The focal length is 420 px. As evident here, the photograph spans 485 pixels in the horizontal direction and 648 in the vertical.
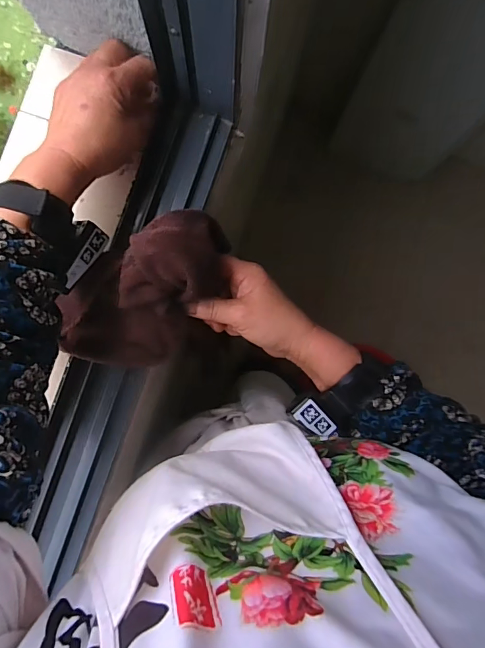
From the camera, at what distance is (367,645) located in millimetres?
180

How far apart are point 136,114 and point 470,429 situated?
0.415 metres

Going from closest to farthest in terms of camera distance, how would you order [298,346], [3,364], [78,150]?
[3,364] < [78,150] < [298,346]

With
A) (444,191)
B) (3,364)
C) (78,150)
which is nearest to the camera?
(3,364)

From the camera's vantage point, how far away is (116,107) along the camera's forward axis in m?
0.356

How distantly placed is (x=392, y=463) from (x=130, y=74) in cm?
37.6

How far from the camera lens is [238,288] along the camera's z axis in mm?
410

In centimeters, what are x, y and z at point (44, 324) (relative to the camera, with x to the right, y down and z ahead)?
(-14.4, 0.1, 30.5)

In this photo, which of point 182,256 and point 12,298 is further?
point 182,256

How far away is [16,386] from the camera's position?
0.274 m

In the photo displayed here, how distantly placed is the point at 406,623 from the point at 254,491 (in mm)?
105

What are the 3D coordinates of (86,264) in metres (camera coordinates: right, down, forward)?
(-0.142, -0.054, 0.382)

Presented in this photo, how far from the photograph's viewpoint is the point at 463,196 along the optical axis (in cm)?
133.0

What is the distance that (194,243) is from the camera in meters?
0.355

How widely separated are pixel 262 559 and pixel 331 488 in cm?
6.1

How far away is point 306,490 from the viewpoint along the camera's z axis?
0.896 feet

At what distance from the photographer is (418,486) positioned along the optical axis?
0.278 m

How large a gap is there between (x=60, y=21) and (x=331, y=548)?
48.8 centimetres

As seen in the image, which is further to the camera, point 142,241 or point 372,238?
point 372,238

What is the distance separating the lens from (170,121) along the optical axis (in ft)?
1.338

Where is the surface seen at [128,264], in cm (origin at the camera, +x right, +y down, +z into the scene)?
(-9.7, -5.0, 35.4)

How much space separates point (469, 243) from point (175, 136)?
1.271 meters
